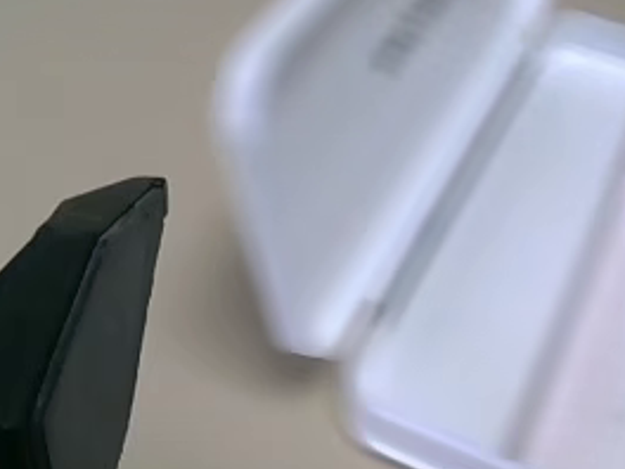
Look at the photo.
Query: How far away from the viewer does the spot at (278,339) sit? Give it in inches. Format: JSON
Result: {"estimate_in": 9.0}
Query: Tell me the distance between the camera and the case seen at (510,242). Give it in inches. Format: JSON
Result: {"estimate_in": 10.5}
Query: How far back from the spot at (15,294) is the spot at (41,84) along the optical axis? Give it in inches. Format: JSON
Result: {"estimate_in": 9.3}
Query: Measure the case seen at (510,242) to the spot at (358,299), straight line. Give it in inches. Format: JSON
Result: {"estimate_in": 2.1}
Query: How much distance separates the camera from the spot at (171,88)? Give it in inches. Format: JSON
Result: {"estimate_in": 12.7}
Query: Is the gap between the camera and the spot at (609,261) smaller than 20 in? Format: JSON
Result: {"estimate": true}
